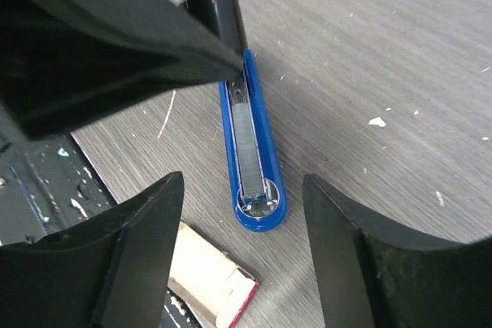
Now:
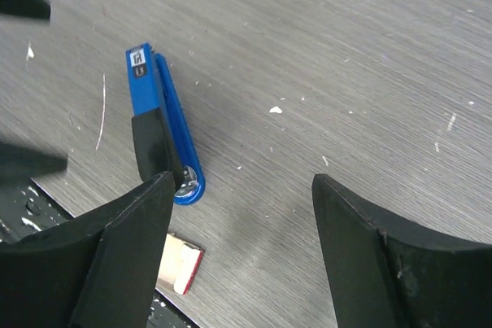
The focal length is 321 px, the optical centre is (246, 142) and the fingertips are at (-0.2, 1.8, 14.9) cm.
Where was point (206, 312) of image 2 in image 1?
out of view
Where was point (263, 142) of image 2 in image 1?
[355, 160]
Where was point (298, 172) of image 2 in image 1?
[399, 206]
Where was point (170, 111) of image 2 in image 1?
[253, 110]
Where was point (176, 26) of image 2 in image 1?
[267, 12]
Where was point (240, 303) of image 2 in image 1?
out of view
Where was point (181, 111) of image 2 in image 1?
[265, 111]
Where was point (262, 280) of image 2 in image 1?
out of view
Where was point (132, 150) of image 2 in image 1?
[195, 144]
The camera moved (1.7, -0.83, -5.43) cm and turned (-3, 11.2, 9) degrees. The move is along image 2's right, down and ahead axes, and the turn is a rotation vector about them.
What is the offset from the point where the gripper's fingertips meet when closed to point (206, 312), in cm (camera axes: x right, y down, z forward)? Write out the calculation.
Same point in image 1: out of view, so can't triangulate
Depth ≈ 26.6 cm
Right of the camera = (x − centre x) × depth ÷ focal length = (206 − 246) × 26.6 ÷ 321 = -3.3 cm
Down from the camera = (y − centre y) × depth ÷ focal length = (312 − 142) × 26.6 ÷ 321 = 14.1 cm
From the fingertips = (right, down, depth) − fingertips = (-3.3, 14.1, 26.6) − (-0.2, 1.8, 14.9) = (-3.1, 12.3, 11.7) cm
Between the fingers? no
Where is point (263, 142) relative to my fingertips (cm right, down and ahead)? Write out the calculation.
Same point in image 1: (355, 160)
Lens distortion: small
Without the rotation = (355, 160) rotated by (3, -11.2, -9) degrees = (289, 131)
Parallax in x = 289 − 263 = 26 px
Pixels from centre = 289 − 246 = 43 px
Depth = (focal length × move right − pixels from centre × move ahead) ÷ parallax = (321 × 1.7 − 43 × (-5.43)) ÷ 26 = (545.7 − (-233.49)) ÷ 26 = 779.19 ÷ 26 = 30.0 cm
Right of the camera = (x − centre x) × depth ÷ focal length = (263 − 246) × 30.0 ÷ 321 = 1.6 cm
Down from the camera = (y − centre y) × depth ÷ focal length = (142 − 142) × 30.0 ÷ 321 = 0.0 cm
From the fingertips = (right, down, depth) − fingertips = (1.6, 0.0, 30.0) − (-0.2, 1.8, 14.9) = (1.8, -1.8, 15.1) cm
Between the fingers? no
